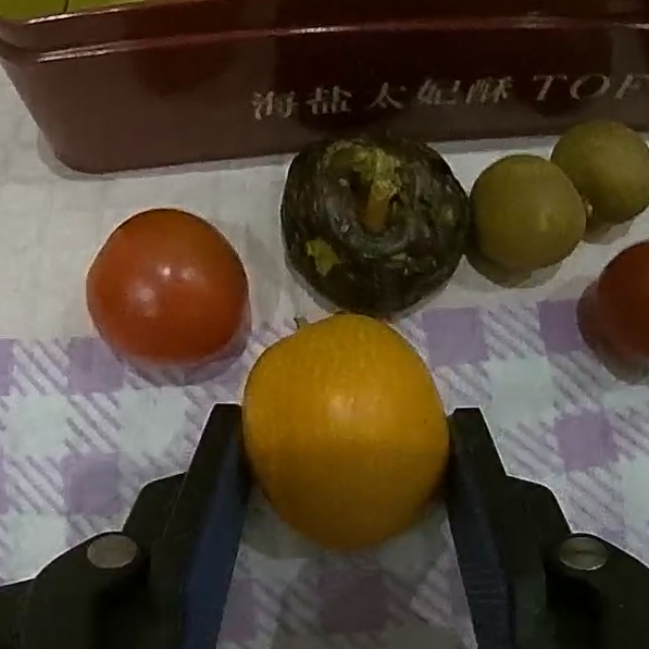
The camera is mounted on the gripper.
Does nudging the red tomato at <164, 285> toward the left edge of the picture mean closing in on the dark knobbly fruit at <374, 225> sideways?
no

Which would survive longer if the image were gradually cropped from the left: the dark knobbly fruit at <374, 225> or the red tomato at <164, 285>?
the dark knobbly fruit

If the camera swivels sideways, in which direction, left or right, does the red toffee tin at <451, 79> get centred before it is lost?
right

I want a half-size crop that excludes the part of the red toffee tin at <451, 79>. Which half do I discard, left or right?
right

